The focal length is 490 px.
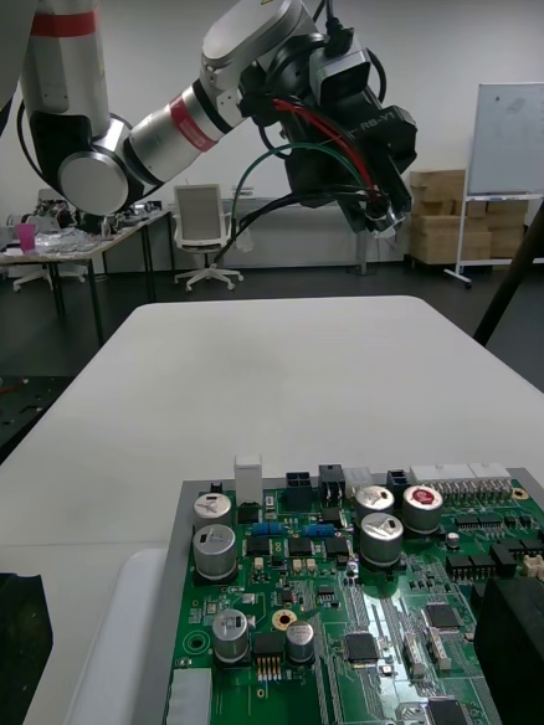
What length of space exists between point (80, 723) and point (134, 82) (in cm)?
535.1

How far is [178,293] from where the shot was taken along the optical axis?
4.313 m

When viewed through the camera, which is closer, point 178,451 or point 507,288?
point 178,451

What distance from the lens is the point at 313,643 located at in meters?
0.172

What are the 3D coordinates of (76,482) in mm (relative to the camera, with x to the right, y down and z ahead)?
(-211, 129, 524)

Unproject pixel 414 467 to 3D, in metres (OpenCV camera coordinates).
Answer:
(0.075, 0.056, 0.260)

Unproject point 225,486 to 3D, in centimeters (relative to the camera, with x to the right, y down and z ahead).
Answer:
(-2.5, 6.6, 26.0)

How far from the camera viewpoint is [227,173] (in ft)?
15.982

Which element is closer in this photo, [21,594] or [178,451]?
[21,594]

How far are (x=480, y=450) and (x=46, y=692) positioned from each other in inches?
18.80

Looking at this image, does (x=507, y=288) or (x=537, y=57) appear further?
(x=537, y=57)

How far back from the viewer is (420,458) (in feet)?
1.818

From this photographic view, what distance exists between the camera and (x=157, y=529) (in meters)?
0.450

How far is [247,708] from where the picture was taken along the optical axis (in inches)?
6.12

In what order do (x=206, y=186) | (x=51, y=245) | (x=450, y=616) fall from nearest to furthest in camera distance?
(x=450, y=616), (x=51, y=245), (x=206, y=186)

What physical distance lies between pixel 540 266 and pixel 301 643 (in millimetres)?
5414

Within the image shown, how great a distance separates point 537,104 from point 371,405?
4.529 m

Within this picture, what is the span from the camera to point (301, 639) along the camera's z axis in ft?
0.547

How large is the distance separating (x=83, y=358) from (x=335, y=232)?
10.053 ft

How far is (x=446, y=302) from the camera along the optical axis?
3.944m

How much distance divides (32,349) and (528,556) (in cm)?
327.5

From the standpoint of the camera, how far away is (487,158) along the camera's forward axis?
419.0cm

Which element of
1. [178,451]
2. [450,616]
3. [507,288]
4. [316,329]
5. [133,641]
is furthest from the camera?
[507,288]
